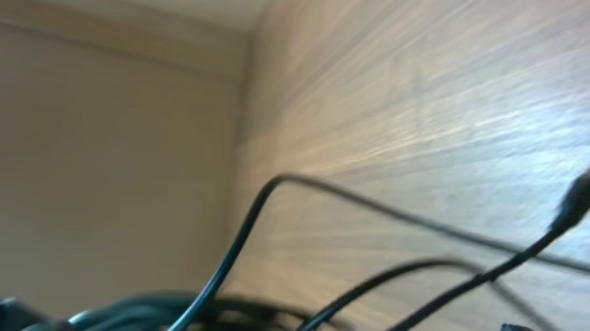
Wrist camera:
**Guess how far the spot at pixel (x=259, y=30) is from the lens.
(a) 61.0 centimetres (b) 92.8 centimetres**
b

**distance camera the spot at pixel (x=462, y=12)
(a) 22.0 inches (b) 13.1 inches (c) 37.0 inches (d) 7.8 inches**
b

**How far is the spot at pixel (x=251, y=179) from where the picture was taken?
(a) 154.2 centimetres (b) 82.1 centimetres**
b

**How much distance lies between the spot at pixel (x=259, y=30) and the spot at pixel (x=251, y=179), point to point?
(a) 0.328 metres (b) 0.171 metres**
a

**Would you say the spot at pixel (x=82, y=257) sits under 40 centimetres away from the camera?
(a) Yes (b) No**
b

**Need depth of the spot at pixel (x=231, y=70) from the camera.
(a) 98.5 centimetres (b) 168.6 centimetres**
a

